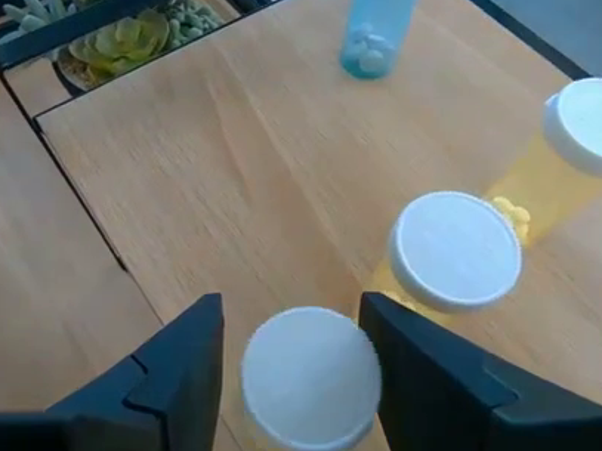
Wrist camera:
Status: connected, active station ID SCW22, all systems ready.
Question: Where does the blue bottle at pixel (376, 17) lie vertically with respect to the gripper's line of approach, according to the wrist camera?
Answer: Up by 67 mm.

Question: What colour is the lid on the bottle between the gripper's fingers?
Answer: White

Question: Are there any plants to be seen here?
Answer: Yes, there are some succulents in the top left corner.

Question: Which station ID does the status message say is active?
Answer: SCW22

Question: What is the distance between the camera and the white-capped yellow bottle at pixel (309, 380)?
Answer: Around 87 mm.

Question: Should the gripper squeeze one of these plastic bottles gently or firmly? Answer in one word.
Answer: Gently

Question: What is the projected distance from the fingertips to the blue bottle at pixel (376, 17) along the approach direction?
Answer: Around 100 mm.

